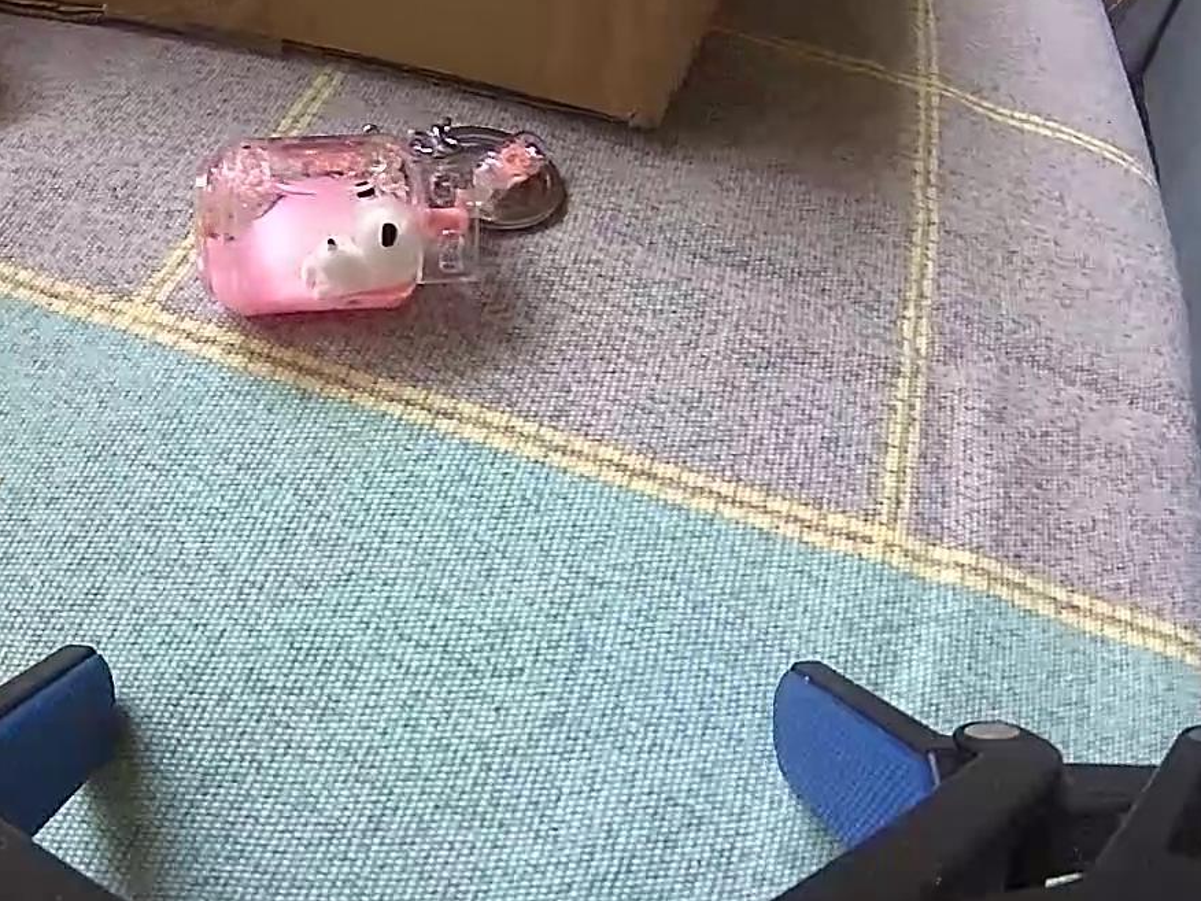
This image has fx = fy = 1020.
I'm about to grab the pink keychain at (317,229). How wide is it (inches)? About 1.3 inches
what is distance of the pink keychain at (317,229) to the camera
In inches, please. About 6.9 inches
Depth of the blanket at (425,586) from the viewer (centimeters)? About 16.2 centimeters
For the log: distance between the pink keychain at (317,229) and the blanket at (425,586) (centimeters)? About 6.4 centimeters
